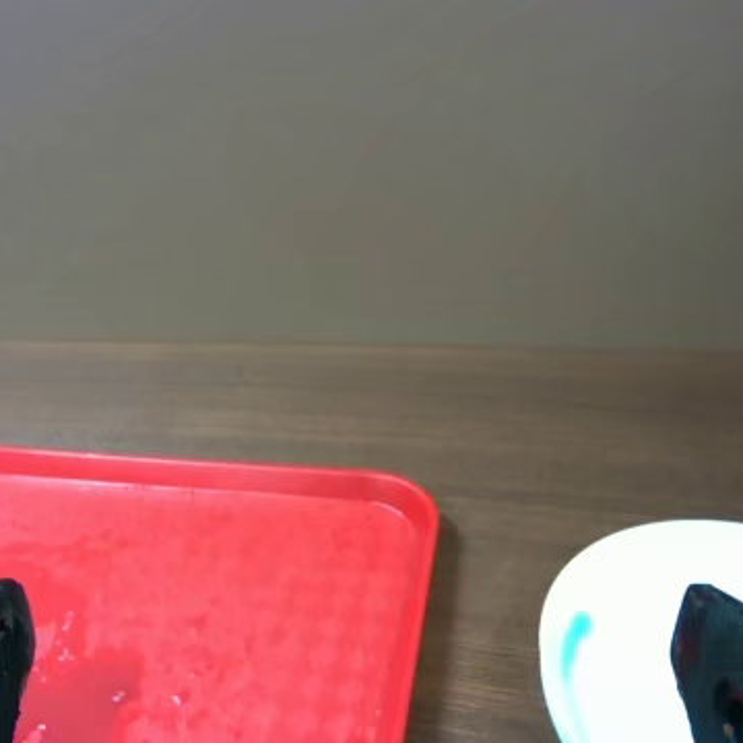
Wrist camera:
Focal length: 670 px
fingertip-to-tray at pixel <223, 578> lateral offset	left: 7 centimetres
jaw tips to the tray at pixel <223, 578> forward along the tool axis	21 centimetres
